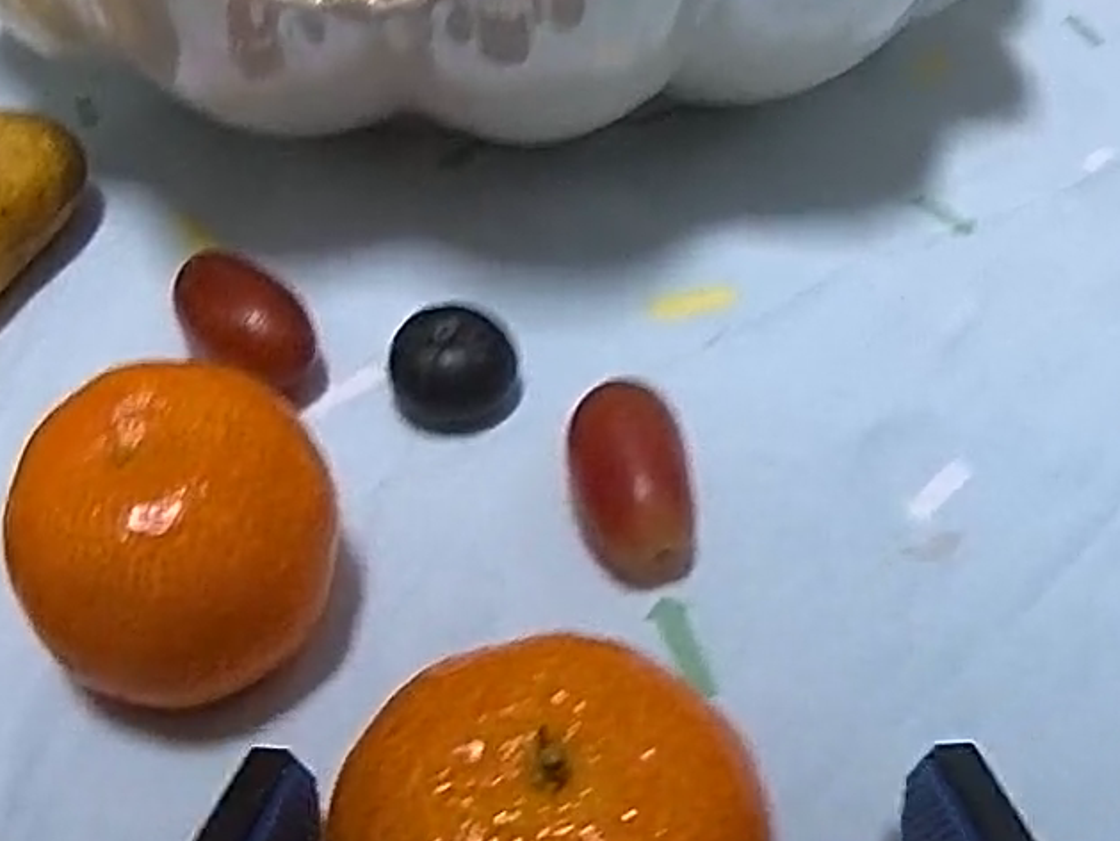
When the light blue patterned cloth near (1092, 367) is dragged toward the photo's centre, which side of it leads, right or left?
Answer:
left
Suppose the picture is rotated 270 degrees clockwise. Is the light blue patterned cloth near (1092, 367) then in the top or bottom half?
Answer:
top
